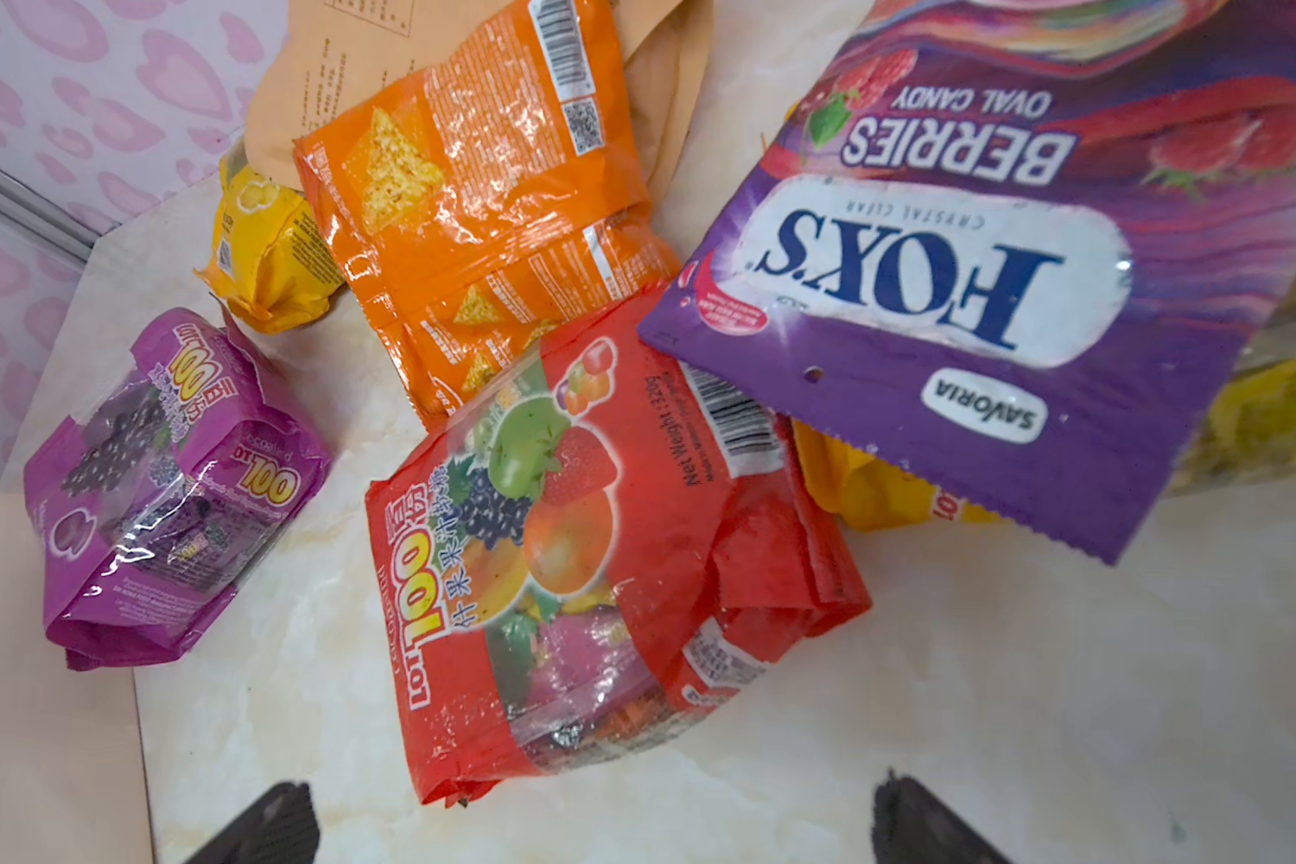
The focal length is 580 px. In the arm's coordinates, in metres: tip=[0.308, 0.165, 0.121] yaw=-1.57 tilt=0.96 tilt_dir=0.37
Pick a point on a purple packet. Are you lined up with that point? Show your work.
Purple packet: pixel (1005, 249)
Going straight down, the gripper lands at: (743, 783)
Error right in the picture ≈ 0.088 m
Error up in the picture ≈ 0.103 m
Picture right, in the arm's axes = (cos(yaw), sin(yaw)) = (cos(-1.57), sin(-1.57)) = (0.001, -1.000)
Picture up, in the arm's axes = (-sin(yaw), cos(yaw)) = (1.000, 0.001)
Move = error right × picture right + error up × picture up = 0.088 × (0.001, -1.000) + 0.103 × (1.000, 0.001) = (0.103, -0.088) m
Target = tip + move = (0.308, 0.165) + (0.103, -0.088) = (0.411, 0.077) m
Distance to move = √(0.103² + (-0.088)²) = 0.135 m
Lined up (within 0.02 m)? 0.135 ≥ 0.02, so no
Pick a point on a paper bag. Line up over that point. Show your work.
Paper bag: pixel (378, 22)
Going straight down, the gripper lands at: (743, 783)
Error right in the picture ≈ -0.119 m
Error up in the picture ≈ 0.315 m
Picture right, in the arm's axes = (cos(yaw), sin(yaw)) = (cos(-1.57), sin(-1.57)) = (0.001, -1.000)
Picture up, in the arm's axes = (-sin(yaw), cos(yaw)) = (1.000, 0.001)
Move = error right × picture right + error up × picture up = -0.119 × (0.001, -1.000) + 0.315 × (1.000, 0.001) = (0.315, 0.119) m
Target = tip + move = (0.308, 0.165) + (0.315, 0.119) = (0.623, 0.284) m
Distance to move = √(0.315² + 0.119²) = 0.337 m
Lined up before moving (within 0.02 m)? 0.337 ≥ 0.02, so no
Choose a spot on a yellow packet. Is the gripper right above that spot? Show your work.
Yellow packet: pixel (274, 277)
Going straight down, the gripper lands at: (743, 783)
Error right in the picture ≈ -0.234 m
Error up in the picture ≈ 0.249 m
Picture right, in the arm's axes = (cos(yaw), sin(yaw)) = (cos(-1.57), sin(-1.57)) = (0.001, -1.000)
Picture up, in the arm's axes = (-sin(yaw), cos(yaw)) = (1.000, 0.001)
Move = error right × picture right + error up × picture up = -0.234 × (0.001, -1.000) + 0.249 × (1.000, 0.001) = (0.249, 0.234) m
Target = tip + move = (0.308, 0.165) + (0.249, 0.234) = (0.557, 0.399) m
Distance to move = √(0.249² + 0.234²) = 0.342 m
Lined up (within 0.02 m)? 0.342 ≥ 0.02, so no
